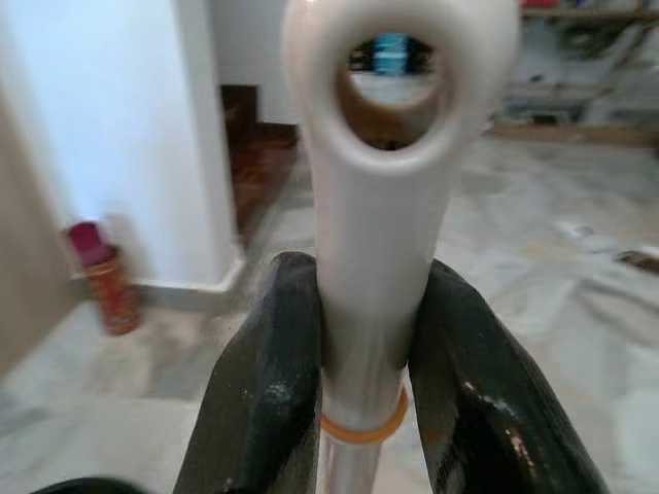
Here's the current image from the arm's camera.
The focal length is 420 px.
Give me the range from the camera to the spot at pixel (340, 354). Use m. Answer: 0.083 m
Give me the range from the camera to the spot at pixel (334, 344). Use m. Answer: 0.082 m
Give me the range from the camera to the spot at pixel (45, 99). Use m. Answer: 0.899 m
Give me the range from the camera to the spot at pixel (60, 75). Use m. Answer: 0.869 m
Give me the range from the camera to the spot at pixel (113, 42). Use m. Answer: 0.830 m
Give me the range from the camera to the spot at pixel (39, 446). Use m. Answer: 0.844 m
